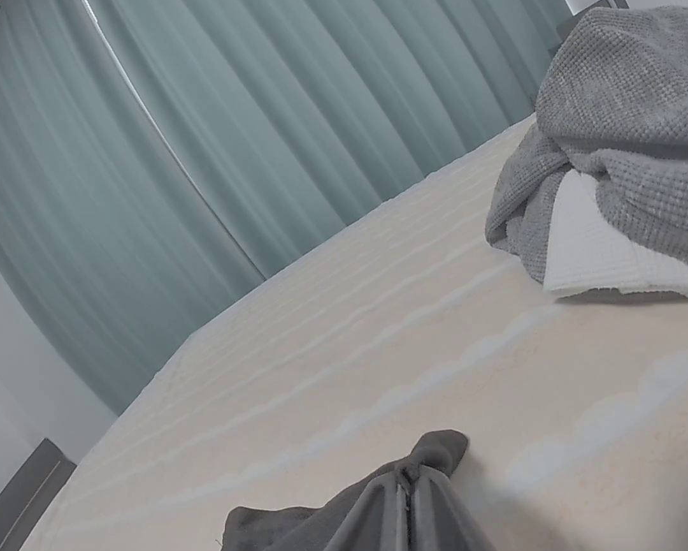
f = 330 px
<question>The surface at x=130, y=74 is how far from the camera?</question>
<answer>roughly 1.21 meters</answer>
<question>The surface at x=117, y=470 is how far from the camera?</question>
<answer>roughly 0.40 meters</answer>
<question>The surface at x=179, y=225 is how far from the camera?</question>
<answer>roughly 1.42 meters</answer>
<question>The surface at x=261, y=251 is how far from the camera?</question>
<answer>roughly 1.41 meters</answer>
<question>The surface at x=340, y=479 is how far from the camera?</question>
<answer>roughly 0.14 meters</answer>
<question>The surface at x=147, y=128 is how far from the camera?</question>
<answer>roughly 1.28 meters</answer>
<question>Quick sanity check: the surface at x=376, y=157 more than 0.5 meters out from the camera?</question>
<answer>yep</answer>
